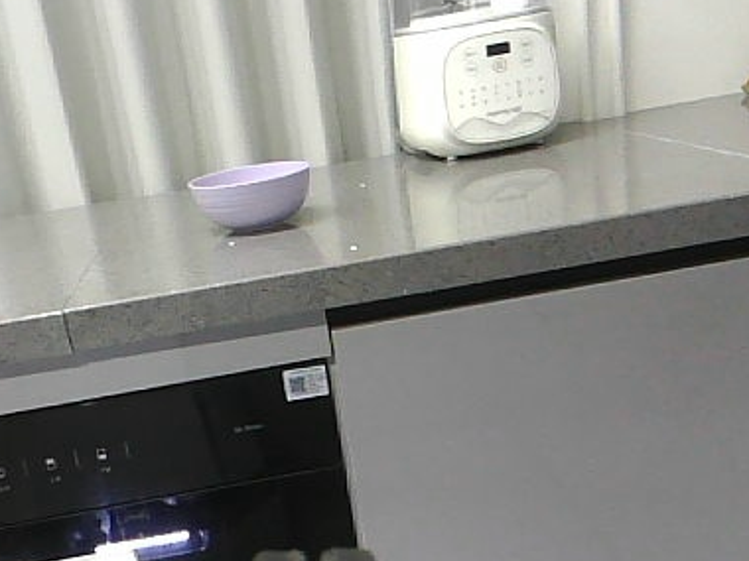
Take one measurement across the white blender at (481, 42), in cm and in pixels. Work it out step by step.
True size: about 21.0 cm
Edges: (392, 49), (551, 38)
Size in pixels = sqrt((551 - 392)^2 + (49 - 38)^2) = 159 px
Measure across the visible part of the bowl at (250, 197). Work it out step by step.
True size: about 11.5 cm
Edges: (198, 205), (306, 189)
Size in pixels = sqrt((306 - 198)^2 + (205 - 189)^2) = 109 px
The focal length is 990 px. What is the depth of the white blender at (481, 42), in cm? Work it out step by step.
Distance from the camera = focal length * true size / size in pixels = 990 * 21.0 / 159 = 130.8 cm
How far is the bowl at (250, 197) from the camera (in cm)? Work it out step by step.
Distance from the camera = focal length * true size / size in pixels = 990 * 11.5 / 109 = 104.4 cm
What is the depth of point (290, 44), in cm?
143.9
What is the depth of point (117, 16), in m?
1.40
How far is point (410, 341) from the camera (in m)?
0.91
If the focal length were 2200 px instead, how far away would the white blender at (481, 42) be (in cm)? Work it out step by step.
Distance from the camera = focal length * true size / size in pixels = 2200 * 21.0 / 159 = 290.6 cm
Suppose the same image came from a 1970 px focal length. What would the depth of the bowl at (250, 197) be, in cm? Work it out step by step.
Distance from the camera = focal length * true size / size in pixels = 1970 * 11.5 / 109 = 207.8 cm
